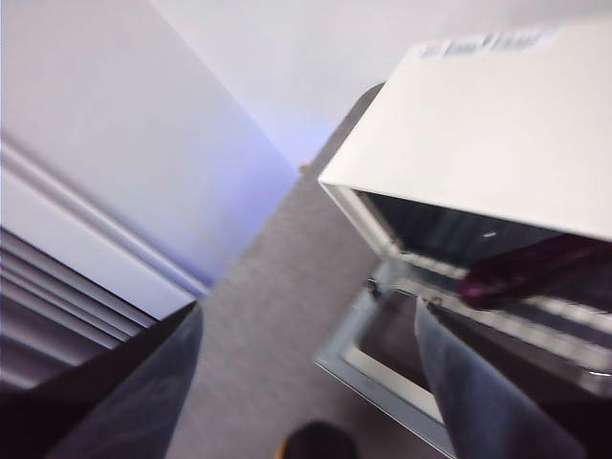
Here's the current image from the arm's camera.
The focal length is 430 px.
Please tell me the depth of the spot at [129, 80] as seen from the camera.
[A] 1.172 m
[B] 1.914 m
[A] 1.172 m
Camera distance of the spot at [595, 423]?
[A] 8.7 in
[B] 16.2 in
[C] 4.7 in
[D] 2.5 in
[D] 2.5 in
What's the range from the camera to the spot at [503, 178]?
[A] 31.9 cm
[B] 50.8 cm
[A] 31.9 cm
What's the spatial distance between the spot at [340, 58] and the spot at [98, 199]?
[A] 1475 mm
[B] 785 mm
[B] 785 mm
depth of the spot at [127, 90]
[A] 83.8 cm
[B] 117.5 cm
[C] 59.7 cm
[B] 117.5 cm
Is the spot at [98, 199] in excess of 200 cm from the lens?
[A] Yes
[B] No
[B] No
